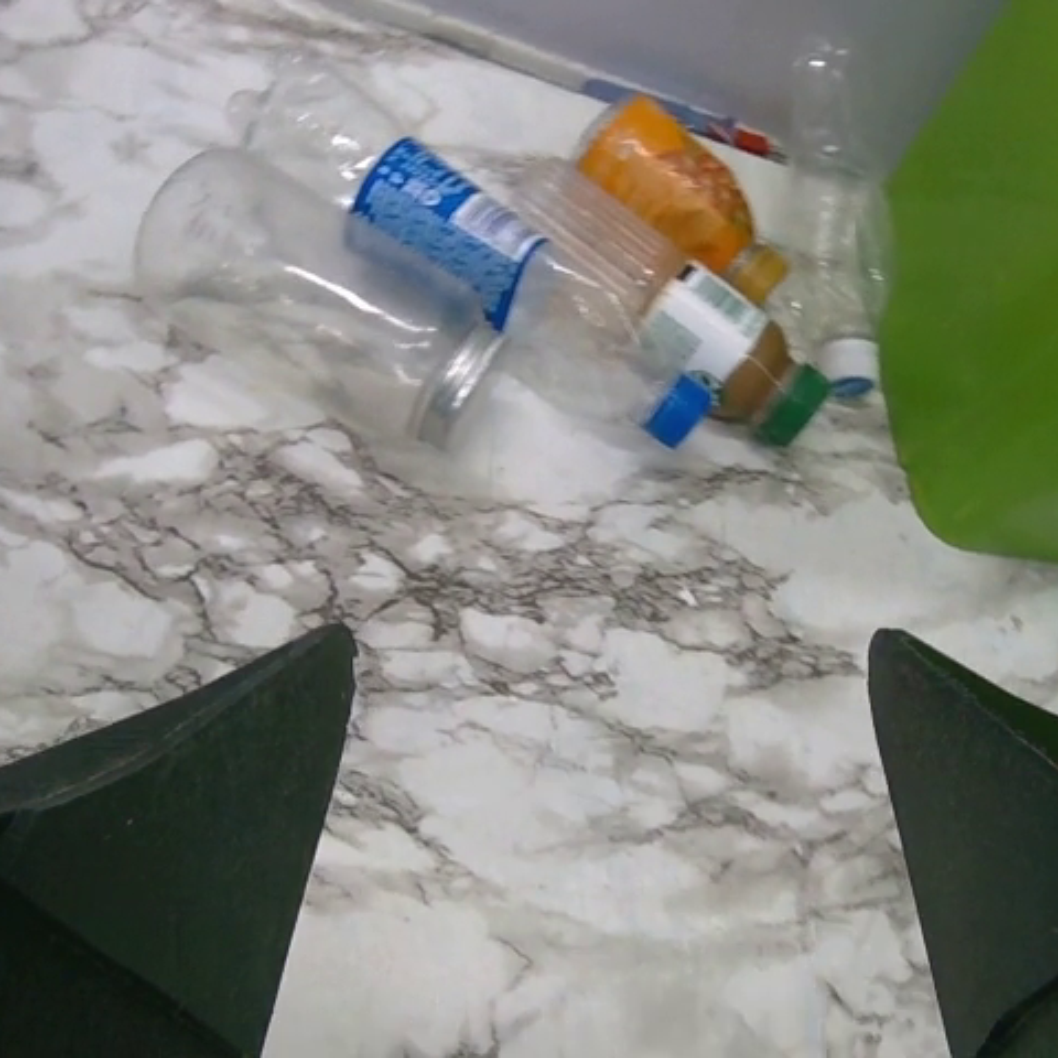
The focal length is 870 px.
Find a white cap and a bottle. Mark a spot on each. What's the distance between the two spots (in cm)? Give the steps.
White cap: pixel (845, 358), depth ≈ 44.6 cm
Bottle: pixel (638, 153), depth ≈ 40.8 cm
Difference across the image ≈ 13.9 cm
Depth difference = 44.6 - 40.8 = 3.8 cm
Total distance = sqrt(difference across the image^2 + depth difference^2) = sqrt(13.9^2 + 3.8^2) = 14.4 cm
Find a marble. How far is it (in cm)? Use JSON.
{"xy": [609, 838], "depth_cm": 32.5}
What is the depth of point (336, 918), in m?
0.283
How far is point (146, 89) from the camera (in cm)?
39.4
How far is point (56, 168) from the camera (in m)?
0.360
